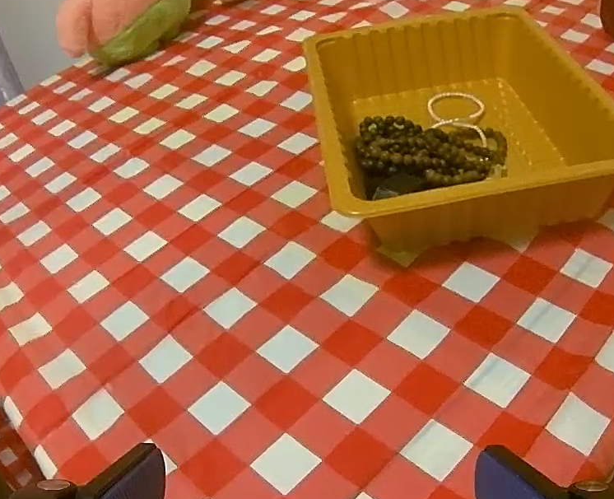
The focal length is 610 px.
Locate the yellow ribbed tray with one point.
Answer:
(569, 67)

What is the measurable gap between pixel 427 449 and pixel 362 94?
366 millimetres

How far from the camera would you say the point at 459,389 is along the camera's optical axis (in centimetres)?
32.3

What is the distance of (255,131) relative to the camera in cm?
56.9

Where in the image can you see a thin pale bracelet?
(456, 106)

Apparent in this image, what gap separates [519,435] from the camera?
0.294 metres

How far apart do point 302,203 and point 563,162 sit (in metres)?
0.207

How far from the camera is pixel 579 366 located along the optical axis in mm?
317

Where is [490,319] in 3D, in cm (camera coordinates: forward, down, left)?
(35.5, 4.1, -11.0)

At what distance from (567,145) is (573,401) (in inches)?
8.96

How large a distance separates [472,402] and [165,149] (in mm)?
385

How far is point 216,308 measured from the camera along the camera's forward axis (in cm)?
40.3

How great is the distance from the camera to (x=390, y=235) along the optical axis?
39.4 centimetres

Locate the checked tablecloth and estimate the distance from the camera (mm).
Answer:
[290,331], 377 mm

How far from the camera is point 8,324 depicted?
42.5 centimetres

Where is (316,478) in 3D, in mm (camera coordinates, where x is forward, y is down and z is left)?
(298, 115, -5)

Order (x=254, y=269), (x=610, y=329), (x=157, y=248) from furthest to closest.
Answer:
1. (x=157, y=248)
2. (x=254, y=269)
3. (x=610, y=329)

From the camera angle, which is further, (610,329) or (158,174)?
(158,174)

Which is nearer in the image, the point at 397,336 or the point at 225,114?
the point at 397,336

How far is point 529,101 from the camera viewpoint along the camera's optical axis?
20.13 inches
